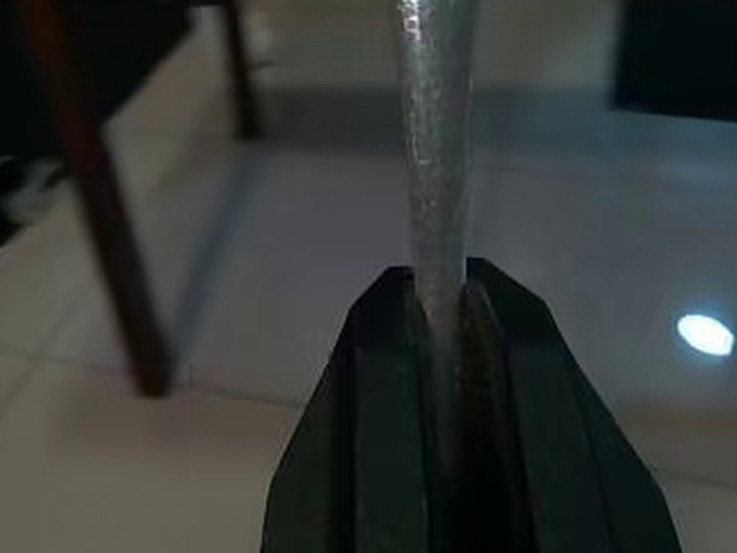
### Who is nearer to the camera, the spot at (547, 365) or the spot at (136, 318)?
spot at (547, 365)

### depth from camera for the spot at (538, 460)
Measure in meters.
0.08

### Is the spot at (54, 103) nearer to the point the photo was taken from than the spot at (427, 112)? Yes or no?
No

